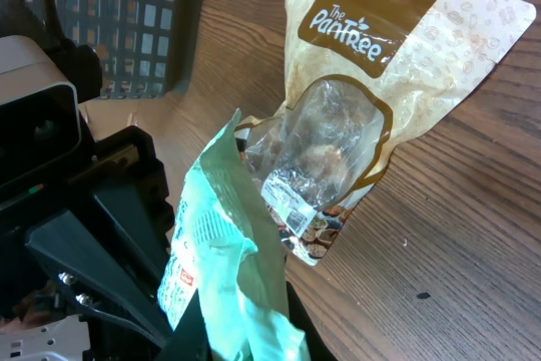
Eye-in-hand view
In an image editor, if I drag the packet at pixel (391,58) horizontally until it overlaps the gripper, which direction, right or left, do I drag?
left

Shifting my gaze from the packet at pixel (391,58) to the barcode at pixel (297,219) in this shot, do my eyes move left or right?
left

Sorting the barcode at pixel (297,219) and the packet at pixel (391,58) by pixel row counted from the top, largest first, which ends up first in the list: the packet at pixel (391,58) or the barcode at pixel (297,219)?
the barcode

